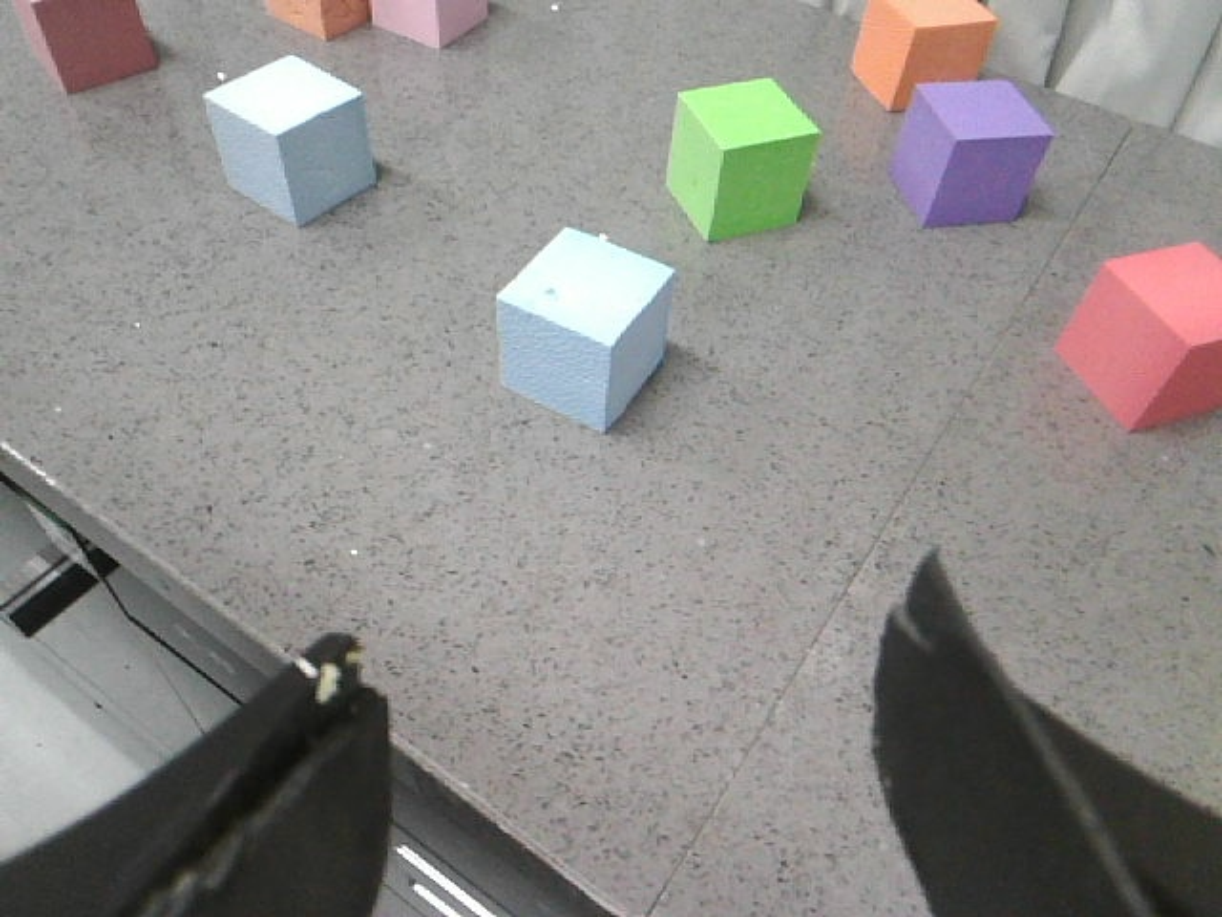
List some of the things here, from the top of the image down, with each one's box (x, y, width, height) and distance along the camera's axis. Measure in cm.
- orange cube: [852, 0, 147, 111]; 62.1 cm
- light blue cube: [204, 55, 172, 170]; 49.6 cm
- green cube: [666, 78, 155, 163]; 50.6 cm
- purple cube: [890, 80, 164, 147]; 52.9 cm
- light blue cube: [496, 227, 180, 205]; 40.8 cm
- pink cube: [1056, 243, 166, 187]; 44.5 cm

